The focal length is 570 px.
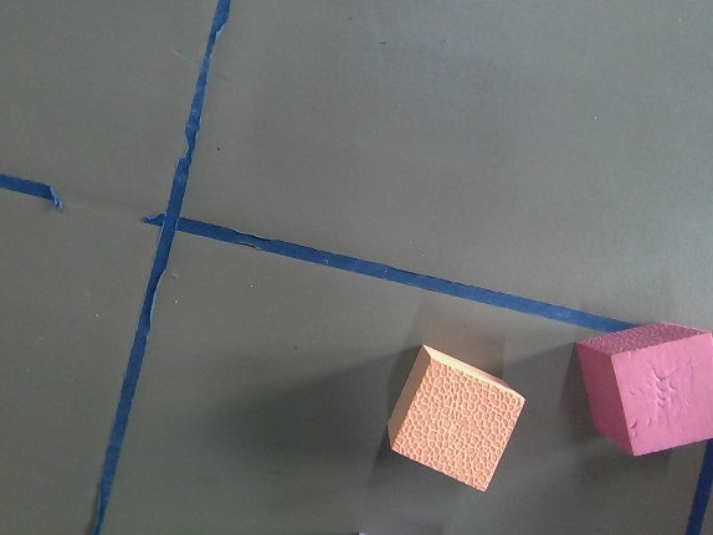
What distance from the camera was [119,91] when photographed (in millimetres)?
403

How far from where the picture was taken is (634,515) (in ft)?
1.280

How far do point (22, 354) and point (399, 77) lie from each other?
1.076ft

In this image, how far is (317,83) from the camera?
0.399m

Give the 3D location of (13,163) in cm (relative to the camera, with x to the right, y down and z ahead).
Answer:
(-24.4, -7.4, 40.4)

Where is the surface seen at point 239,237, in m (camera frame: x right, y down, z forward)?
(-0.082, -0.021, 0.399)

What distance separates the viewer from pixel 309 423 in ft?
1.302

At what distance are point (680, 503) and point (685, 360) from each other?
0.406 feet

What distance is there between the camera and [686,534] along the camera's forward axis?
0.389 meters

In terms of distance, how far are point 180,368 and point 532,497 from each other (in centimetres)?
25.7

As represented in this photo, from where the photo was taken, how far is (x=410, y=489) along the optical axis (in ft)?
1.294

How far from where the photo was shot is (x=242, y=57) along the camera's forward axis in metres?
0.400

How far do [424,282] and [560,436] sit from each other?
0.139 metres

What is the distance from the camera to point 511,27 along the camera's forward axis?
39.5 cm

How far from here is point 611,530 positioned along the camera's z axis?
390 millimetres

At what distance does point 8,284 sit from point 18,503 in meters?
0.155

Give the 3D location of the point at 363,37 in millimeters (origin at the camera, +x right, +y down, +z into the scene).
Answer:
(5, -159, 398)

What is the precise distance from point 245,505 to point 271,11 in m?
0.344
